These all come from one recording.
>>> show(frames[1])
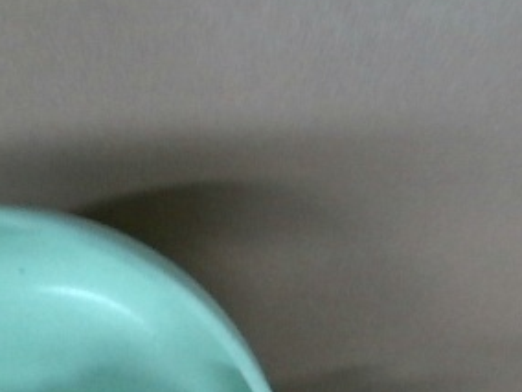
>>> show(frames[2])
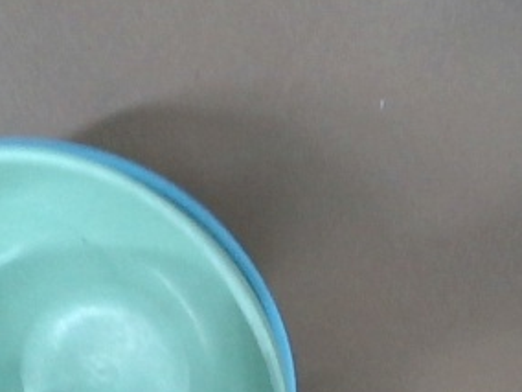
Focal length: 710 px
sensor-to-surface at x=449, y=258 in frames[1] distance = 0.192 m
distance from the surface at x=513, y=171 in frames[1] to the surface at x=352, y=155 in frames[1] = 0.044 m
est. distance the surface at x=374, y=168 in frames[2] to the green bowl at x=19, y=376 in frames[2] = 0.128 m
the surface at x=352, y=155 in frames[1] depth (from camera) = 0.188 m
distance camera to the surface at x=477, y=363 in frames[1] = 0.197 m
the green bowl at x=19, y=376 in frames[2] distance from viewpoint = 0.222 m
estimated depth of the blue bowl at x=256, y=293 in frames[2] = 0.173 m
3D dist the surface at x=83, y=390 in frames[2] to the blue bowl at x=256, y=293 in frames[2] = 0.085 m
